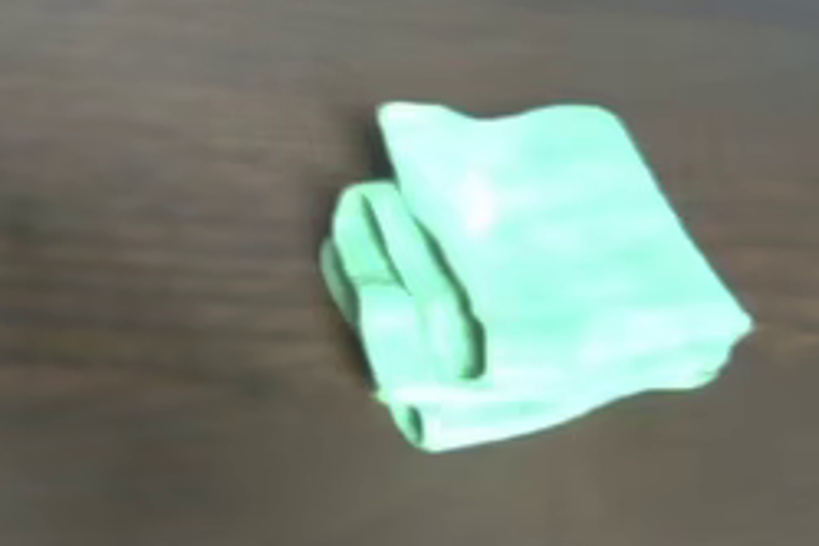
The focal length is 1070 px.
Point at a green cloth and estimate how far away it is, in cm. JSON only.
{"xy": [534, 300], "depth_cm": 37.6}
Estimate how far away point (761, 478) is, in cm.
44.0
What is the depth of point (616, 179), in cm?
42.8
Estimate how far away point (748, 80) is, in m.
0.557
